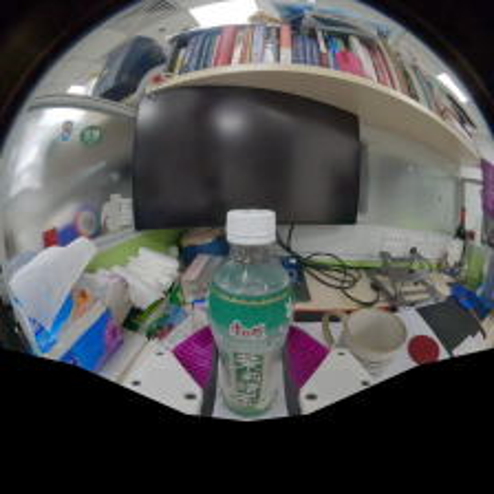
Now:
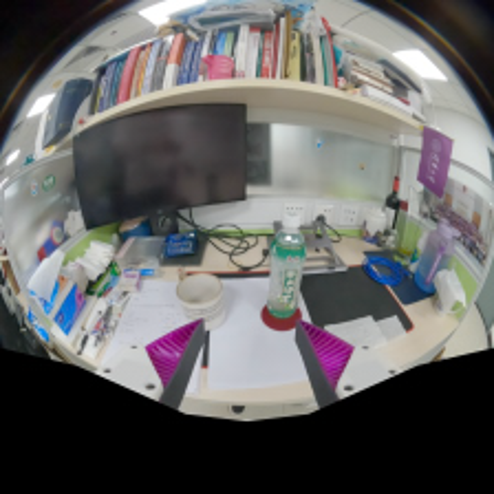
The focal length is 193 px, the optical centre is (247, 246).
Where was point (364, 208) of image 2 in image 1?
[442, 240]
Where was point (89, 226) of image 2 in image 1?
[140, 225]
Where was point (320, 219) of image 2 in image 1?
[413, 251]
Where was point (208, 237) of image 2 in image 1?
[305, 266]
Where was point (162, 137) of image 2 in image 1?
[273, 126]
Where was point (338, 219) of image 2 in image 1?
[424, 251]
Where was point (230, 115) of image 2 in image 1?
[344, 123]
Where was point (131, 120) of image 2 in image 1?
[232, 94]
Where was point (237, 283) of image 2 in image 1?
hidden
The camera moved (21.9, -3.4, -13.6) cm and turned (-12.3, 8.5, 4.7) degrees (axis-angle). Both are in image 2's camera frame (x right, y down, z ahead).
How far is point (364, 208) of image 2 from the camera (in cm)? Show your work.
In image 1: (442, 240)
Lens distortion: too large to triangulate
Depth ≈ 66.7 cm
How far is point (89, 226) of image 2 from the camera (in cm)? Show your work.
In image 1: (140, 225)
Lens distortion: too large to triangulate
Depth ≈ 45.8 cm
